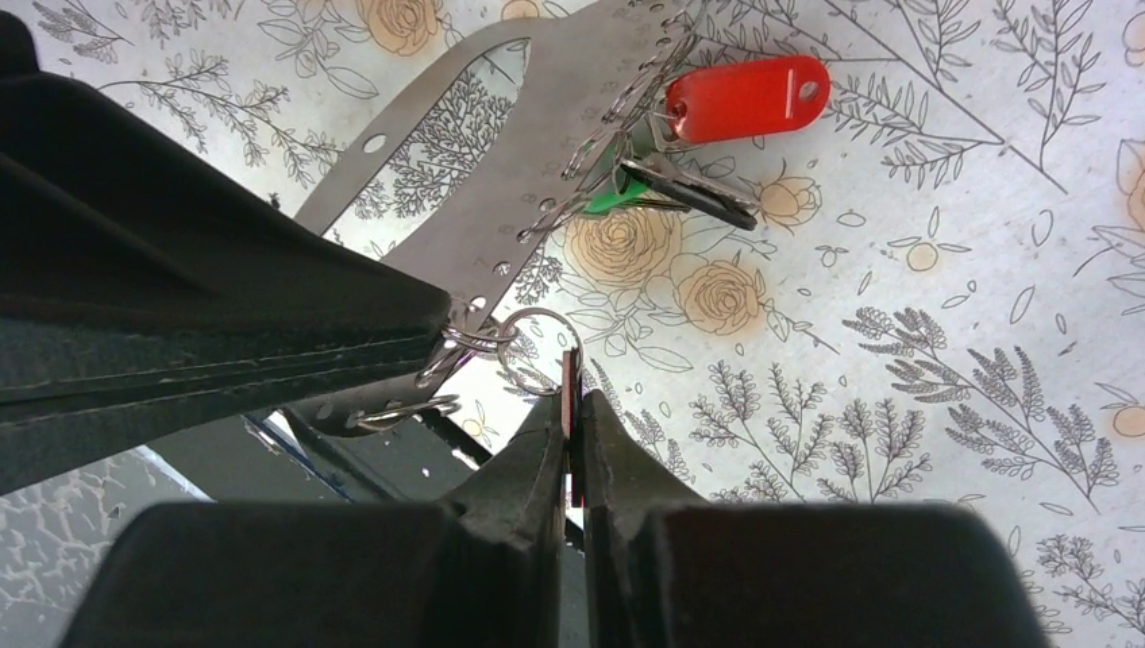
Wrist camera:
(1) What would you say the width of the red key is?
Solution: 0.020 meters
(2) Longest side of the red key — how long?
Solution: 0.047 meters
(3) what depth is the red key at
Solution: 0.166 meters
